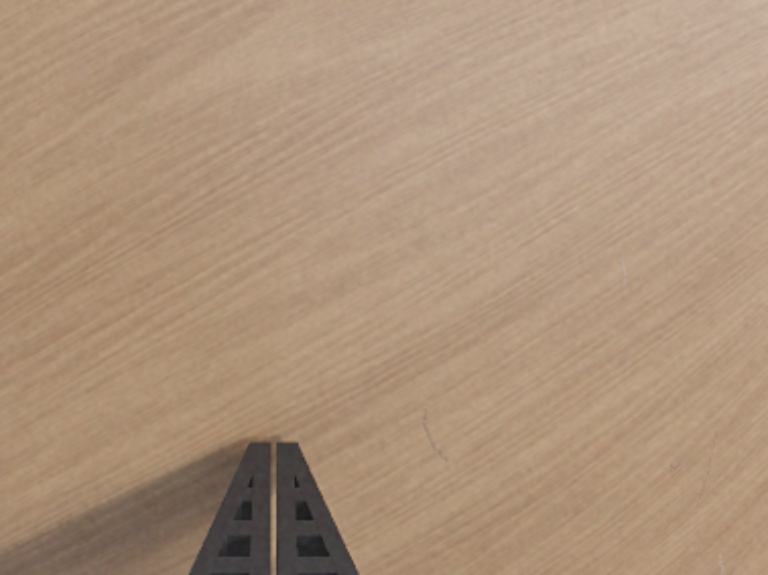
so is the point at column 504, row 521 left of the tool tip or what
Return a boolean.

false

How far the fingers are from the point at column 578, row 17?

11.7 cm

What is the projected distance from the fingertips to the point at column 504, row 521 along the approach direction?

0.8 cm

